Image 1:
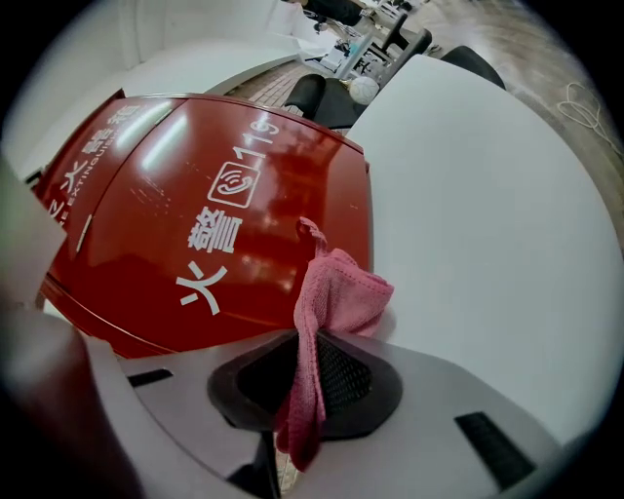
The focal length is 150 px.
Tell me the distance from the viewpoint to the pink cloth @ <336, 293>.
9.9 centimetres

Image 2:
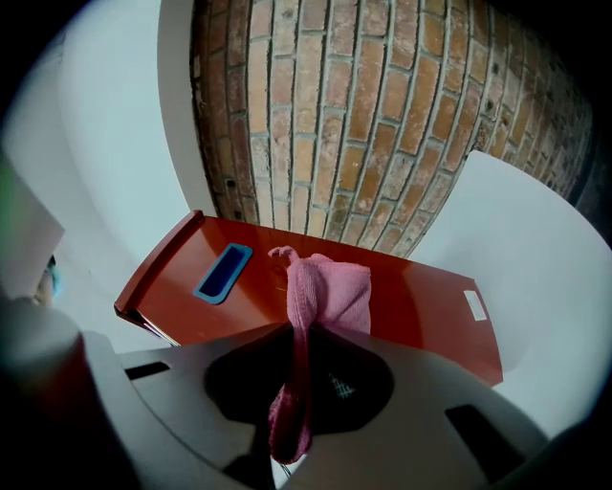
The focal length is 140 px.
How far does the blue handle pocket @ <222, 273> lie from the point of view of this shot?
14.8 centimetres

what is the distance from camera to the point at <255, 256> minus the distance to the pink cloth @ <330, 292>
7.2 centimetres

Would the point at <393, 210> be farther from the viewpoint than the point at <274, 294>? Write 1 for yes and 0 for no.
1

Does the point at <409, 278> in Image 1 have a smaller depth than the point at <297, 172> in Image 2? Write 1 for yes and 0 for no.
1

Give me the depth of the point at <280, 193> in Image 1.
13.0 centimetres

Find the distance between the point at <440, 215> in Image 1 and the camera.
11.1 centimetres

